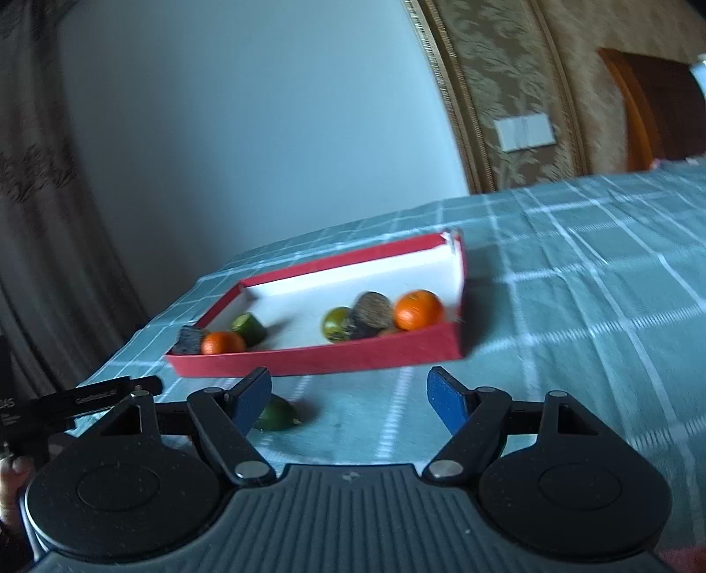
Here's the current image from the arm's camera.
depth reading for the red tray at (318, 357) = 10.2 inches
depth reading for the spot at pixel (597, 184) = 18.3 inches
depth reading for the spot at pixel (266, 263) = 26.2 inches
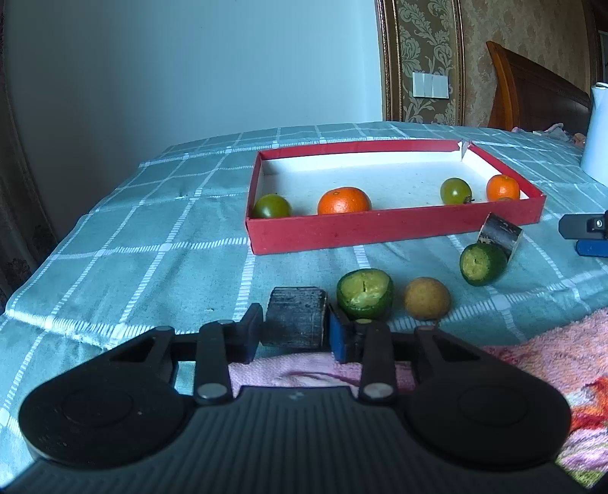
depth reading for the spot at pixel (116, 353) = 2.8 inches
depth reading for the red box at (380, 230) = 8.7 inches
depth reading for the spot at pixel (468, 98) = 36.9 inches
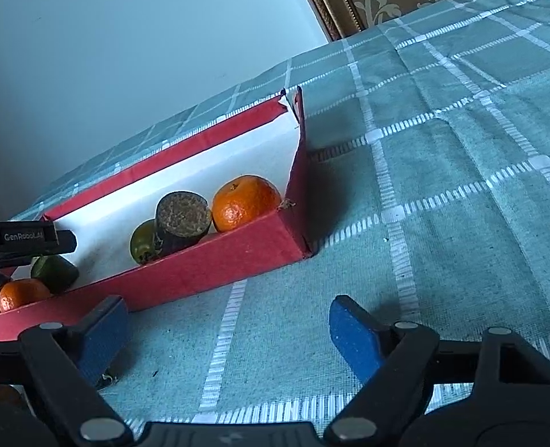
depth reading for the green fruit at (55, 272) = 12.8 inches
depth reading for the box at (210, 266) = 9.3 inches
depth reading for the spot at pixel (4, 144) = 35.0 inches
